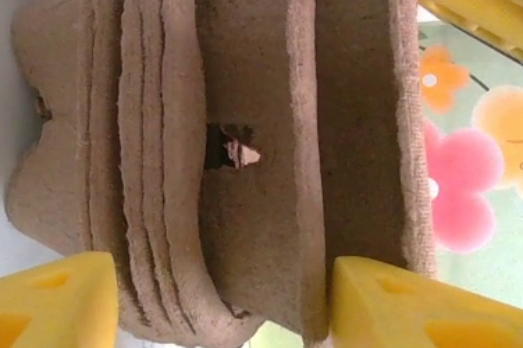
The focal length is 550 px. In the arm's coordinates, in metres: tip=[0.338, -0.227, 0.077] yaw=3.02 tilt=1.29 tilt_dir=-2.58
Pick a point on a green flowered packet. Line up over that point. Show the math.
Green flowered packet: at (501, 184)
Where the gripper would land: (226, 281)
Error right in the picture ≈ 0.187 m
Error up in the picture ≈ 0.019 m
Picture right, in the arm's axes = (cos(yaw), sin(yaw)) = (cos(3.02), sin(3.02)) = (-0.993, 0.121)
Picture up, in the arm's axes = (-sin(yaw), cos(yaw)) = (-0.121, -0.993)
Move = error right × picture right + error up × picture up = 0.187 × (-0.993, 0.121) + 0.019 × (-0.121, -0.993) = (-0.188, 0.004) m
New position = tip + move = (0.338, -0.227) + (-0.188, 0.004) = (0.150, -0.223) m
Distance to move = √((-0.188)² + 0.004²) = 0.188 m
Lined up already (within 0.02 m)? 0.188 ≥ 0.02, so no
